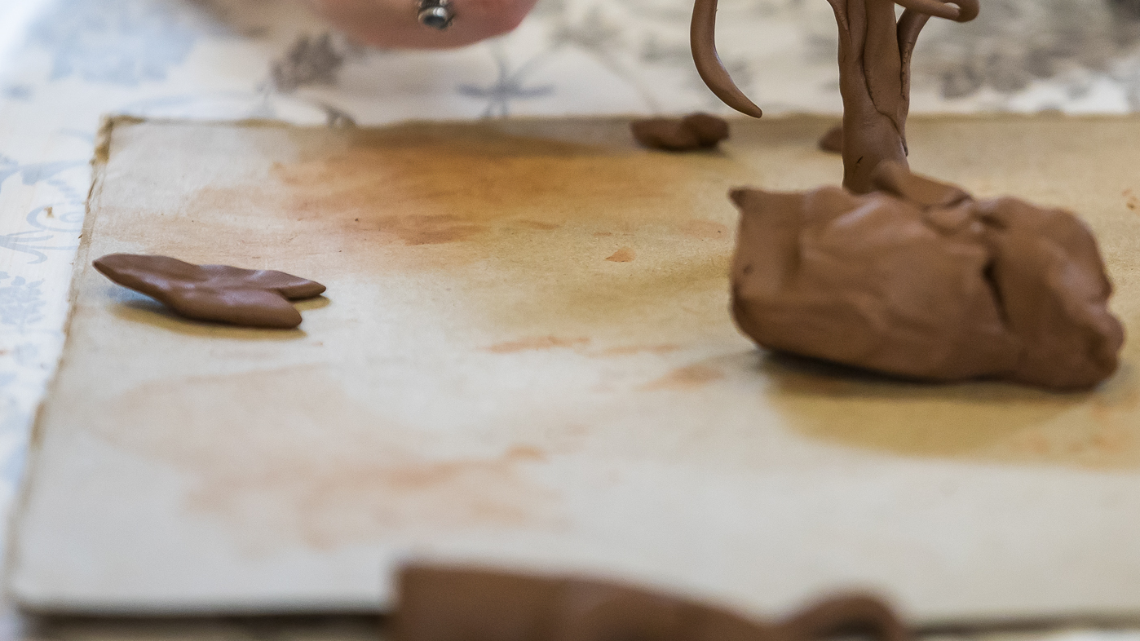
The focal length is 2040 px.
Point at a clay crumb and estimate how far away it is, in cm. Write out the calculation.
Position in the image: (213, 289)
Edge pixels: (95, 269), (326, 289)
Apparent size = √((326 − 95)² + (289 − 269)²) = 232 px
Actual size ≈ 5.7 cm
Distance from the camera = focal length × actual size / apparent size = 2040 × 5.7 / 232 = 50.1 cm
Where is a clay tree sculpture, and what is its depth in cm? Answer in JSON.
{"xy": [886, 214], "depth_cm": 47.7}
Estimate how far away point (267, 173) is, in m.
0.572
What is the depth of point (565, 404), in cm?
46.9
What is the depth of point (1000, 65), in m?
0.675
